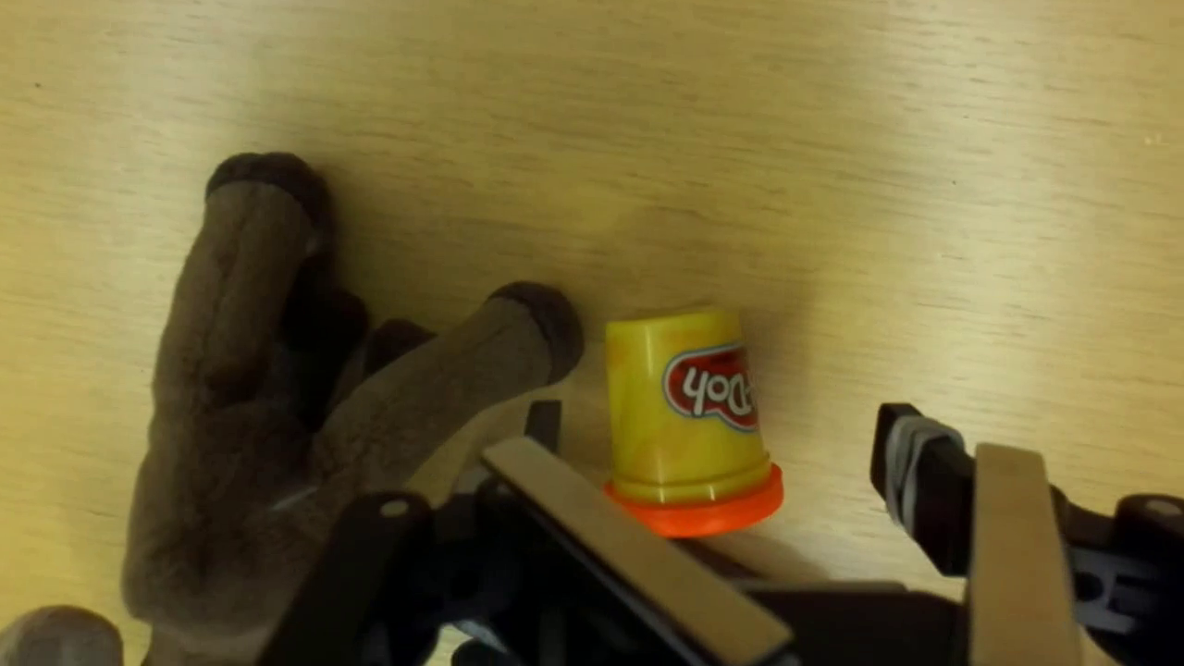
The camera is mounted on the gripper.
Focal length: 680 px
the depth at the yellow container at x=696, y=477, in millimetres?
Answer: 181 millimetres.
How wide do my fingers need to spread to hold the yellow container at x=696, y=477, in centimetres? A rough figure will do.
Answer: 4 centimetres wide.
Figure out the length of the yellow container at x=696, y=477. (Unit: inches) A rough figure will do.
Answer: Looks like 2 inches.
